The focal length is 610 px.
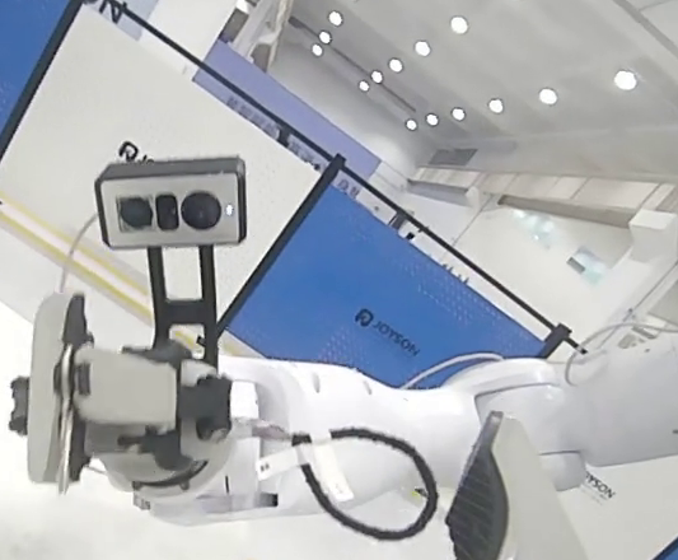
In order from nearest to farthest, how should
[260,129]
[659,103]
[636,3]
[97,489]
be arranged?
1. [97,489]
2. [260,129]
3. [636,3]
4. [659,103]

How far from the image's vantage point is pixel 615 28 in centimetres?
563.1

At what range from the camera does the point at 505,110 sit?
733.5cm

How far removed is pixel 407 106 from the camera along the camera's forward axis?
23.915 ft

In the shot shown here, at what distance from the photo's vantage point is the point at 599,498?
13.870 ft

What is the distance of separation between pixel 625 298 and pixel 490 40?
2709 mm

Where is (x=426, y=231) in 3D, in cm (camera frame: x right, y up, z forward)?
(45.0, 24.8, 351.7)

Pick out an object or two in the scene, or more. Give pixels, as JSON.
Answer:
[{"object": "black looped cable", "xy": [355, 433]}]

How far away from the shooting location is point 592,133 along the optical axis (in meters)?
6.83

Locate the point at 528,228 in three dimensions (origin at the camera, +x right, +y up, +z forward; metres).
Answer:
(1.828, 0.473, 6.724)

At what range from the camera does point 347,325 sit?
3.53 metres

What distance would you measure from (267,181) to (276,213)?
17.0 cm

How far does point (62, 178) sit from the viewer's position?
3.05m

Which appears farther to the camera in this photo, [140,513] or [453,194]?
[453,194]

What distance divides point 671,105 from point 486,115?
1847mm

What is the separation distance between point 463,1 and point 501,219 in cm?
206.8

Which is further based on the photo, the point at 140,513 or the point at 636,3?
the point at 636,3

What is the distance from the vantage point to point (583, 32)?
5.84 meters
